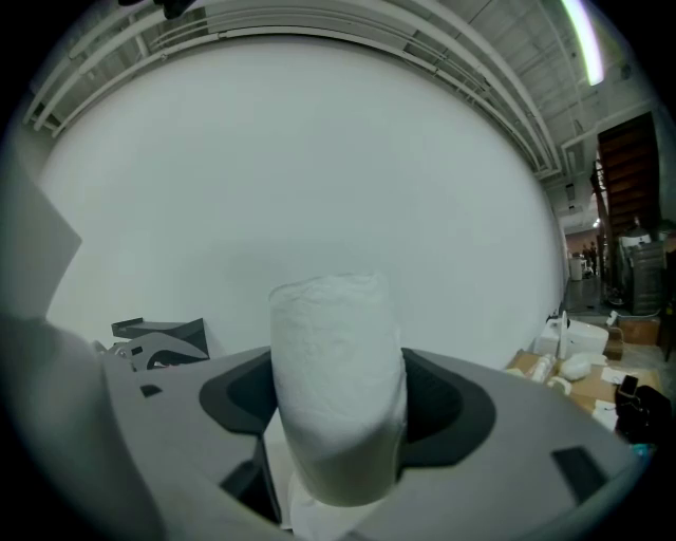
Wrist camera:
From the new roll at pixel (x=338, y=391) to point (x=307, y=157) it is 38.7 centimetres.
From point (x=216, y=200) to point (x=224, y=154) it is 11.3 centimetres.
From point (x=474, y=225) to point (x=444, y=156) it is 25.0 centimetres.
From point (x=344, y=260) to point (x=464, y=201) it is 45.3 centimetres.
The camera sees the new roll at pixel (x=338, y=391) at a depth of 7.2 centimetres.
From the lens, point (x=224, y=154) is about 25.4 centimetres away.
